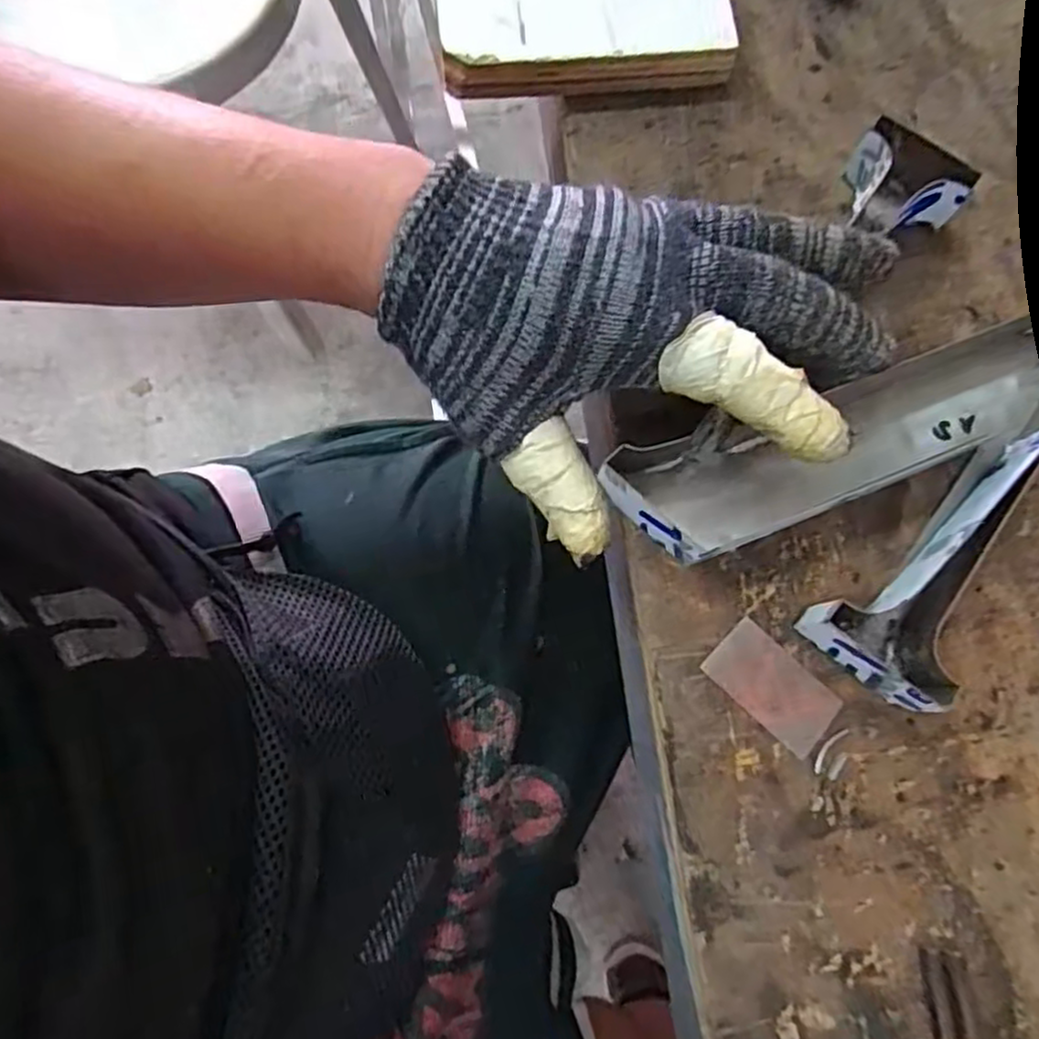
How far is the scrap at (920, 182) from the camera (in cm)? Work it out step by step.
Endpoints: (855, 145), (964, 205)
Actual size ≈ 5.0 cm
Size in pixels = sqrt((964 - 855)^2 + (205 - 145)^2) = 124 px
Focal length ≈ 720 px
Distance = focal length * actual size / size in pixels = 720 * 5.0 / 124 = 29.0 cm
